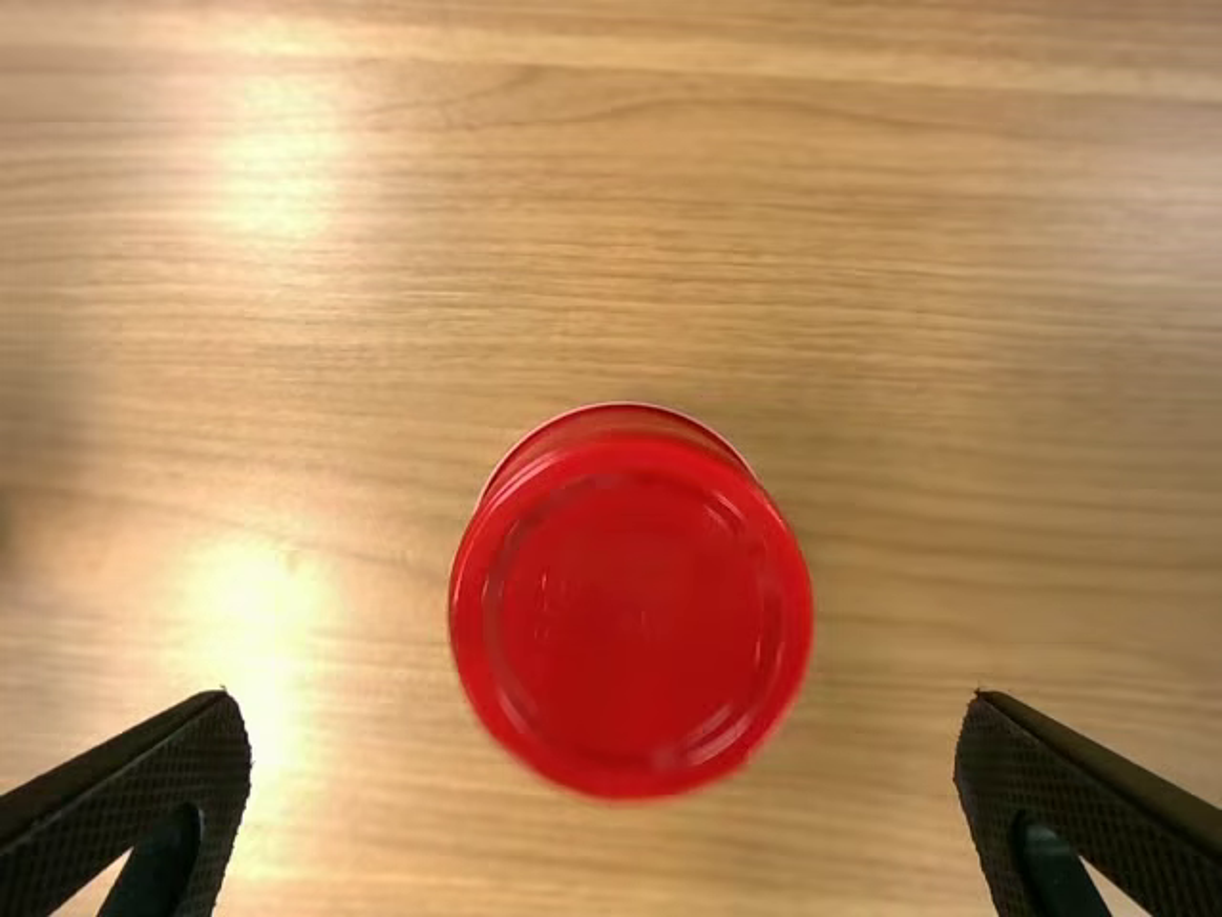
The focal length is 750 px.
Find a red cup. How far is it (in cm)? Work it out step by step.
Pixel: (634, 606)
Edges: (451, 601), (812, 601)
Size in the image = 812 - 451 = 361 px
Physical size ≈ 6.1 cm
Depth = focal length * physical size / size in the image = 750 * 6.1 / 361 = 12.7 cm
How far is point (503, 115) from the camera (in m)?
0.243
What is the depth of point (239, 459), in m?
0.241
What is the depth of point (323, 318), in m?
0.242
